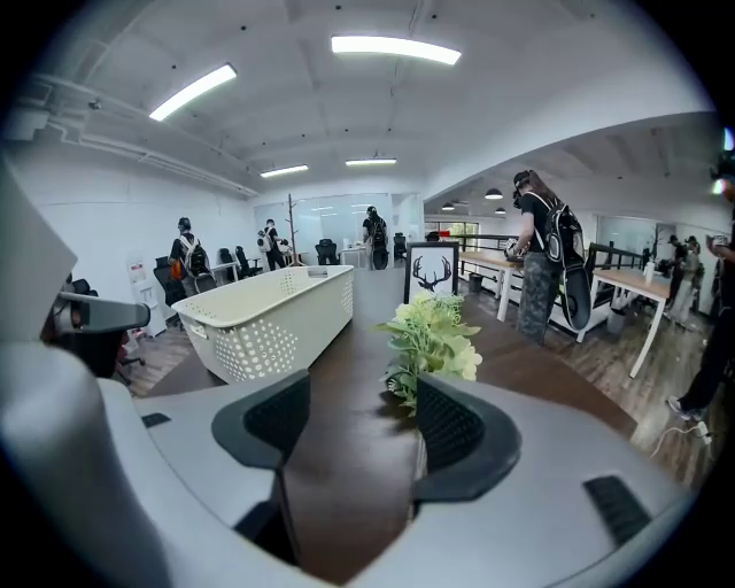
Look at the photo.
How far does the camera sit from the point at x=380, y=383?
About 25.6 cm.

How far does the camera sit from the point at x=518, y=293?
About 213.7 cm.

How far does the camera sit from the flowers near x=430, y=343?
About 19.4 cm.

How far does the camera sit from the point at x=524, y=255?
About 115.4 cm.

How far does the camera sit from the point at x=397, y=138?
About 351.5 cm.

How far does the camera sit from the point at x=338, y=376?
About 27.6 cm.

